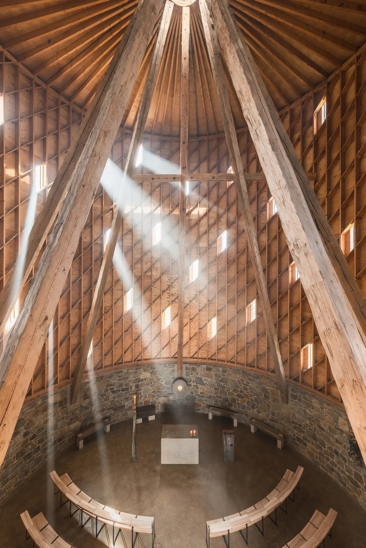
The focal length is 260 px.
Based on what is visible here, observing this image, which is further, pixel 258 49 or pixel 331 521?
pixel 258 49

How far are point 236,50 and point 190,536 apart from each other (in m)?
7.92

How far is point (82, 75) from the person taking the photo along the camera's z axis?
662 centimetres

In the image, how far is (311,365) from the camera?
7.27 meters

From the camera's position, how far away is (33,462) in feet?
22.7

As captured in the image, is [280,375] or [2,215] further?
[280,375]

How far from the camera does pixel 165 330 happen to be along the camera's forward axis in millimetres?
9641

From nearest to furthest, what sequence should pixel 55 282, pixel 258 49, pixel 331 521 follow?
pixel 55 282 < pixel 331 521 < pixel 258 49

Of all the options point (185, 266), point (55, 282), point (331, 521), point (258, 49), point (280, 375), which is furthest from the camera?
point (185, 266)

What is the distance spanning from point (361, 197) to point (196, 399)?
8247 mm

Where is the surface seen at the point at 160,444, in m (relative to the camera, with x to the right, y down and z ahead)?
(-0.68, 5.14, 7.91)

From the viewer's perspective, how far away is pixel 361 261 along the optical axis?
5.94m

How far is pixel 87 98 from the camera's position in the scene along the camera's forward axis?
24.7ft

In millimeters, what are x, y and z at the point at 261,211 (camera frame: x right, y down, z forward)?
(2550, -2056, 8570)

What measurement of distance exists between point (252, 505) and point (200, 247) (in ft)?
23.7

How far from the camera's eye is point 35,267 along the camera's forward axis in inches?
285

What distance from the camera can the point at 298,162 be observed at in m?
2.88

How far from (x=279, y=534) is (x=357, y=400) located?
225 inches

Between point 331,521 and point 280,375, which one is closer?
point 331,521

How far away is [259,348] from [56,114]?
9311mm

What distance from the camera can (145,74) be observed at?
6773 mm

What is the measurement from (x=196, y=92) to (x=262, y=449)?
34.4 ft

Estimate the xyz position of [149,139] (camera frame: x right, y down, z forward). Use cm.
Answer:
(-122, -483, 946)
